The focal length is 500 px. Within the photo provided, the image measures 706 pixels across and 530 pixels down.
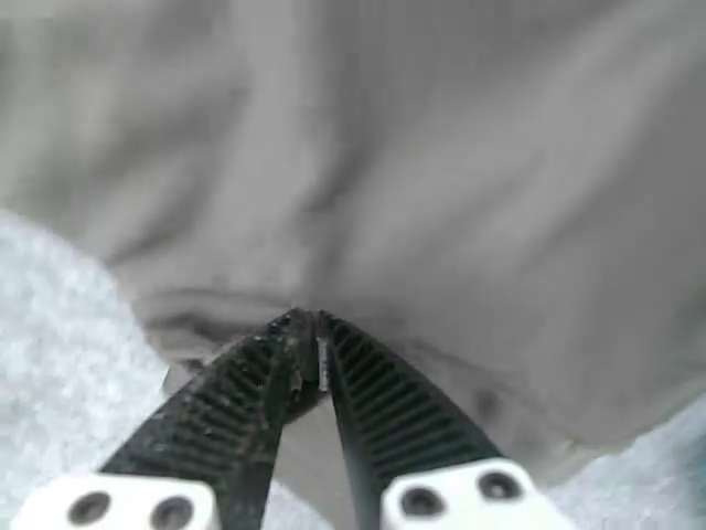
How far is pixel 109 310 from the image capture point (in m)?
0.144

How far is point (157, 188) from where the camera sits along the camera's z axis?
0.408 ft

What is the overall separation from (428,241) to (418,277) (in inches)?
0.41

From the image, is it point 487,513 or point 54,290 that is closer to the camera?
point 487,513

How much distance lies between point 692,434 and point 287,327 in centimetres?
13.6

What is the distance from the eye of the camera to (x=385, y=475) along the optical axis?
8.3cm

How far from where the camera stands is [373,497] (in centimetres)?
8.0

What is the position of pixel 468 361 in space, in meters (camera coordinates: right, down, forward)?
(0.034, 0.028, 0.140)

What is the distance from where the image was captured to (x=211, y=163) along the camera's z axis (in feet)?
0.400

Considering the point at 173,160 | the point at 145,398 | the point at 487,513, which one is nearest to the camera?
the point at 487,513

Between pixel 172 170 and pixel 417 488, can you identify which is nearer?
pixel 417 488

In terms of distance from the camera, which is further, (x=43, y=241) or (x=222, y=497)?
(x=43, y=241)

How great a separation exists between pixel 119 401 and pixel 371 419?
0.101 meters

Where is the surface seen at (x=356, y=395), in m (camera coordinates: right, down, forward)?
(0.002, 0.028, 0.102)

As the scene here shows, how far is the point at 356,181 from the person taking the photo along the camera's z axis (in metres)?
0.121

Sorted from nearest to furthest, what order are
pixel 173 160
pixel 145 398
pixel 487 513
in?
pixel 487 513 < pixel 173 160 < pixel 145 398

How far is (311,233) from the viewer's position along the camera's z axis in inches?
4.96

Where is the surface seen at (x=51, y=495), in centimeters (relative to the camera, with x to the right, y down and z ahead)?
(-4.3, 3.4, 7.3)

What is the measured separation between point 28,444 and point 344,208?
13.9 centimetres

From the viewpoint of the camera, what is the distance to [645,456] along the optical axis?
0.164m

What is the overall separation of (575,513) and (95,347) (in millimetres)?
170

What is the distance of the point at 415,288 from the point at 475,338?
0.076ft

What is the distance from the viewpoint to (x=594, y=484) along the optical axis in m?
0.171
